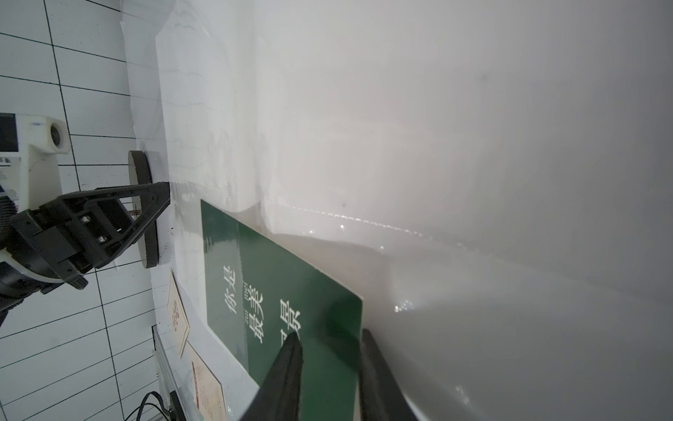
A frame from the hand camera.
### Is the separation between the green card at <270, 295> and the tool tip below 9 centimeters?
yes

